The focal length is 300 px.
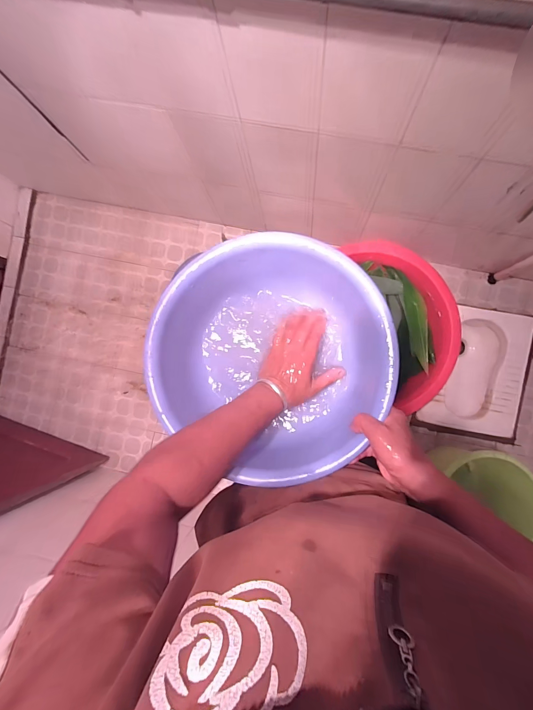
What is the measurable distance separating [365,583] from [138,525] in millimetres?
173

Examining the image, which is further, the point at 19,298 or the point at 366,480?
the point at 19,298

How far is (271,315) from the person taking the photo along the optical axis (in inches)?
19.95

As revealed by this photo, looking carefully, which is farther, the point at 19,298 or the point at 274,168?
the point at 19,298

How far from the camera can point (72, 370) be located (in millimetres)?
1414

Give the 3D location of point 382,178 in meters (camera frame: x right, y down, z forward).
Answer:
(0.335, -0.499, 0.876)

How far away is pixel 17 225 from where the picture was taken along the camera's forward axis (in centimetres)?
150.1

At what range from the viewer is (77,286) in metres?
1.45

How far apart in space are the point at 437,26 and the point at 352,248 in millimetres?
706

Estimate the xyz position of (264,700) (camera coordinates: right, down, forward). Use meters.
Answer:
(-0.001, 0.157, 0.130)

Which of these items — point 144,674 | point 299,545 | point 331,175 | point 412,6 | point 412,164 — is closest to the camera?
point 144,674

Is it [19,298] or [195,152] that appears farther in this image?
[19,298]

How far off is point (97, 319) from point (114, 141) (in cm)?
72.4

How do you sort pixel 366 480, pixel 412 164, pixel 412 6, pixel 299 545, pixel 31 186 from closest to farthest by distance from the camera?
pixel 299 545
pixel 366 480
pixel 412 6
pixel 412 164
pixel 31 186

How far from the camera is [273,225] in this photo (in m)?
1.30

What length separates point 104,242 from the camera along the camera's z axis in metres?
1.47

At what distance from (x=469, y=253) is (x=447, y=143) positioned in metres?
0.56

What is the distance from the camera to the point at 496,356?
4.097ft

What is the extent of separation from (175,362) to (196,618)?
35.3cm

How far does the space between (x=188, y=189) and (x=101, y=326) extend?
0.73 meters

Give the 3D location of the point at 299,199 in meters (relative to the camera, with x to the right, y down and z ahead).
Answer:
(0.122, -0.545, 1.100)

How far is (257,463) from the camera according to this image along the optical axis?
418 mm

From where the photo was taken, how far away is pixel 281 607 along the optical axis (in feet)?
0.54
